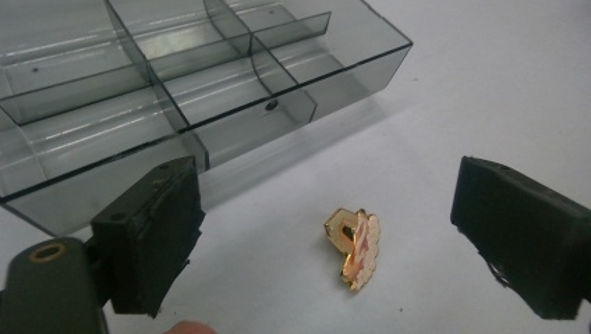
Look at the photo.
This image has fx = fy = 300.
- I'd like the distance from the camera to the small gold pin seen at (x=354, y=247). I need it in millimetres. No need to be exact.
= 134
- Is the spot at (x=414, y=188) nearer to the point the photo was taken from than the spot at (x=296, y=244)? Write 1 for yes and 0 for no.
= 0
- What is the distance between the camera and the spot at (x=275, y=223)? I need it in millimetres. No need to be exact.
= 141
